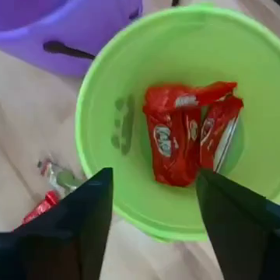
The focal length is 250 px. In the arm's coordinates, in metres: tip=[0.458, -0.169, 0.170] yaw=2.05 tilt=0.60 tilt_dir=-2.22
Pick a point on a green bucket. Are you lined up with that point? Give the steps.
Green bucket: at (278, 102)
Where the gripper would land if lowered vertically: (189, 183)
Offset right in the image ≈ 0.068 m
Offset up in the image ≈ 0.055 m
Image right, in the arm's axes = (cos(yaw), sin(yaw)) = (cos(2.05), sin(2.05)) = (-0.461, 0.887)
Image up, in the arm's axes = (-sin(yaw), cos(yaw)) = (-0.887, -0.461)
Move = offset right * image right + offset up * image up = 0.068 * (-0.461, 0.887) + 0.055 * (-0.887, -0.461) = (-0.080, 0.035) m
New position = tip + move = (0.458, -0.169) + (-0.080, 0.035) = (0.378, -0.134) m
Length of the move = sqrt((-0.080)^2 + 0.035^2) = 0.087 m
Lined up (within 0.02 m)? 0.087 >= 0.02, so no
